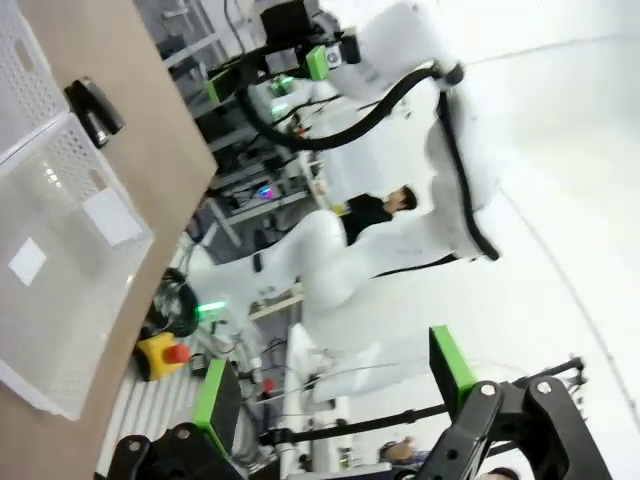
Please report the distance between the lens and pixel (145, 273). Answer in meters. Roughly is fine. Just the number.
0.54
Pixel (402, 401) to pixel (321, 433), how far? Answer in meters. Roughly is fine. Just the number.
1.70
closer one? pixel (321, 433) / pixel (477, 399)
pixel (477, 399)
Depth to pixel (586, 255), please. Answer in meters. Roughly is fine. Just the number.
2.59
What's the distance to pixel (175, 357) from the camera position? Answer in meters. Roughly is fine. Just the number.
0.61
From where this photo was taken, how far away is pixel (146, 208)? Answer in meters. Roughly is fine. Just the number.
0.58
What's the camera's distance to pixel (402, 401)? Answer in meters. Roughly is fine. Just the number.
2.36
